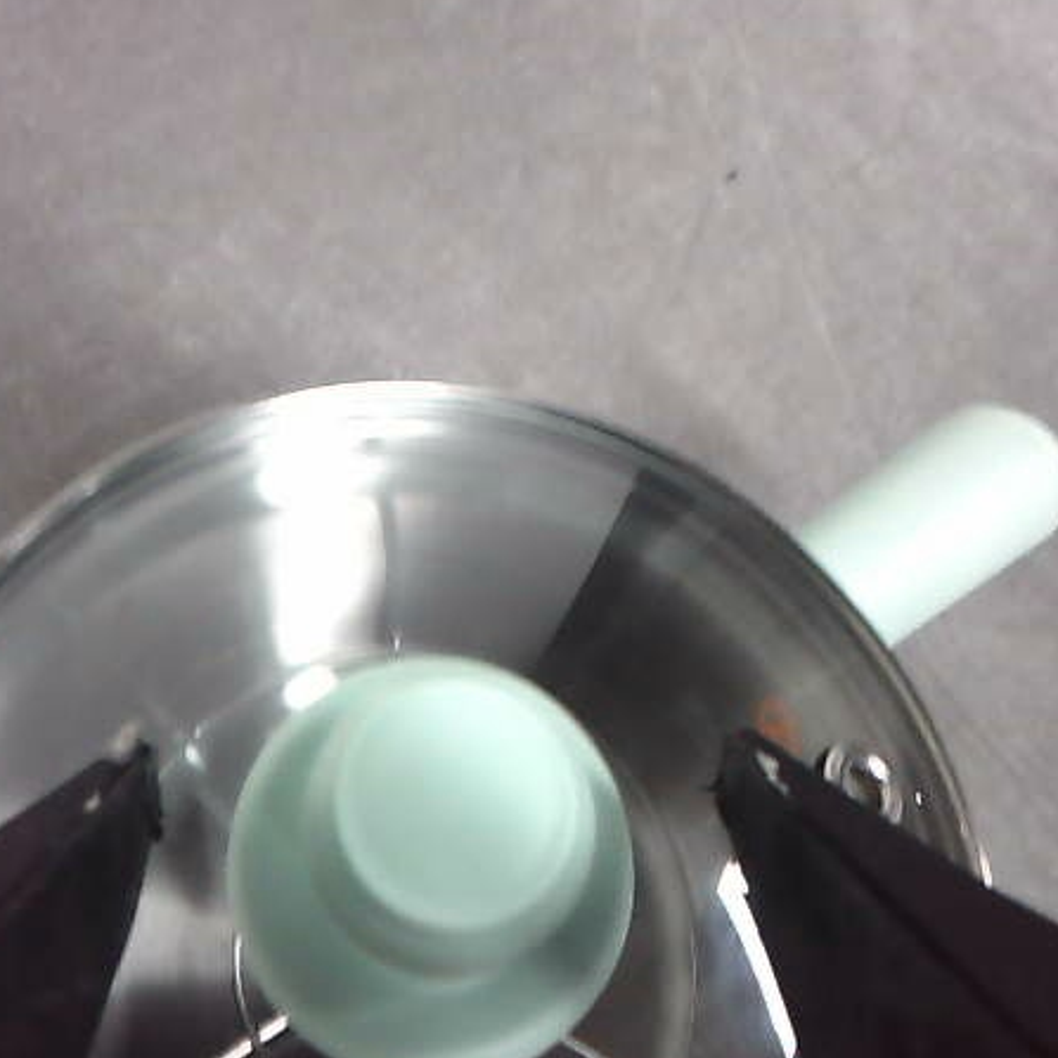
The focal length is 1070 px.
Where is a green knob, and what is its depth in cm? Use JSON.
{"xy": [429, 853], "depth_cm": 11.0}
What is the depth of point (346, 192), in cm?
39.3
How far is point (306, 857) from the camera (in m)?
0.118
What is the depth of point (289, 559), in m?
0.177
